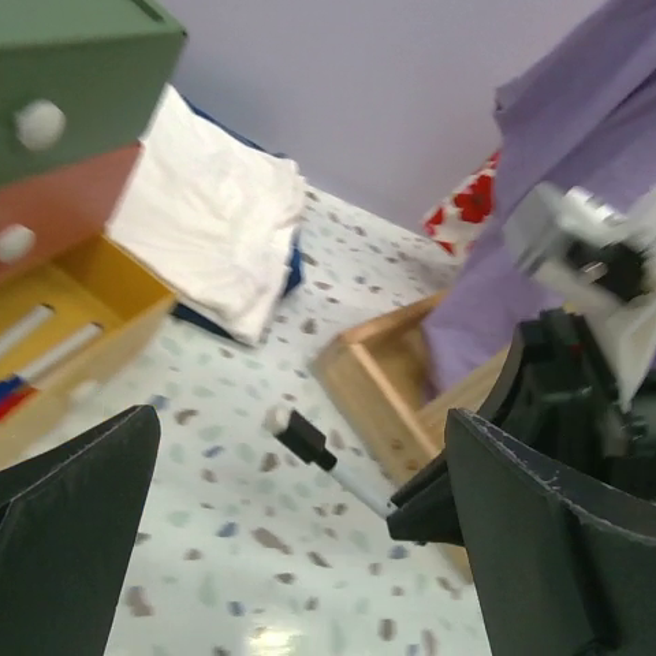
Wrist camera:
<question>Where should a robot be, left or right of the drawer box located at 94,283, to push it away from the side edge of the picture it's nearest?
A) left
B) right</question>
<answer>A</answer>
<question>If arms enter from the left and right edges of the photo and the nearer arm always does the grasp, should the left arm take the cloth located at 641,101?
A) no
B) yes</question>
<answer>A</answer>
